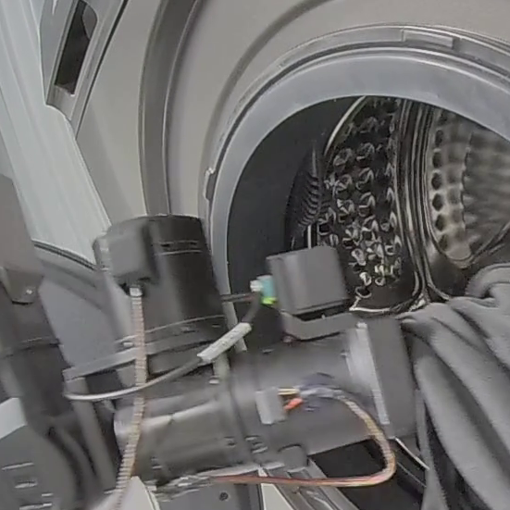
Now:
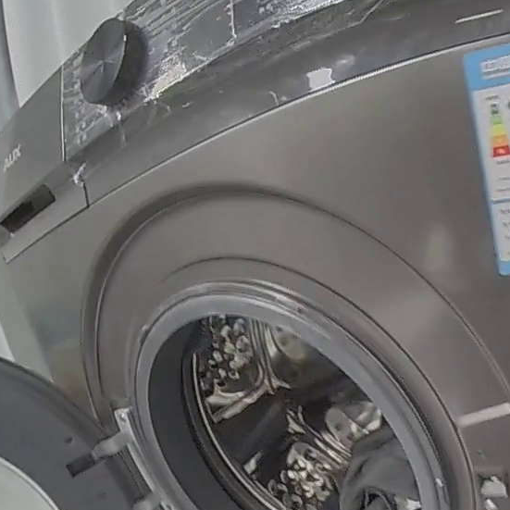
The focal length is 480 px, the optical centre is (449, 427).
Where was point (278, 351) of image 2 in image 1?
[441, 253]
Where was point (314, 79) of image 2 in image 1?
out of view
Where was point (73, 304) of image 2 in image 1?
[136, 165]
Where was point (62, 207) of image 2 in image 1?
[104, 25]
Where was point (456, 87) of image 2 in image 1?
out of view
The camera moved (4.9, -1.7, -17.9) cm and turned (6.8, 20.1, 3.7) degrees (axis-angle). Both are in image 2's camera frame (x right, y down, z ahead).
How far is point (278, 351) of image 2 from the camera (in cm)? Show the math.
Same point in image 1: (441, 253)
Lens distortion: too large to triangulate
Depth by eye: about 70.6 cm
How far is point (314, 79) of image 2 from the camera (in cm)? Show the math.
Same point in image 1: out of view, so can't triangulate
Depth by eye: about 21.2 cm
